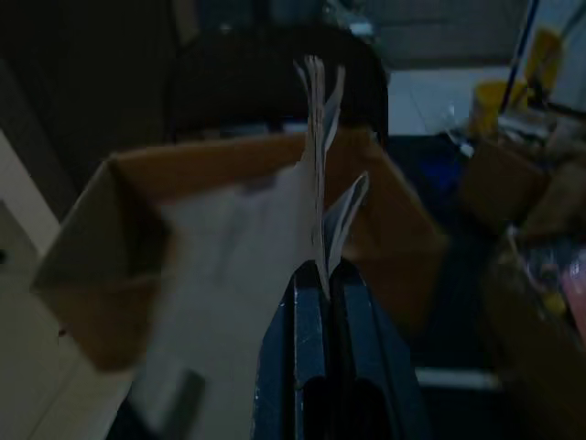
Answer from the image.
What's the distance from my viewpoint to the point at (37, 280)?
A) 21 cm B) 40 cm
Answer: B) 40 cm
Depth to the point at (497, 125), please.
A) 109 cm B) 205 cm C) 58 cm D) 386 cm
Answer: A) 109 cm
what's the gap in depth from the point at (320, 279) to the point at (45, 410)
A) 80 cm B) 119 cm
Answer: A) 80 cm
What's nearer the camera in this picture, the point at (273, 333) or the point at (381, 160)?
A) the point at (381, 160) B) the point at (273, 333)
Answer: B) the point at (273, 333)
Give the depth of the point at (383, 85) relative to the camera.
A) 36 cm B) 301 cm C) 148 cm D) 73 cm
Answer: D) 73 cm
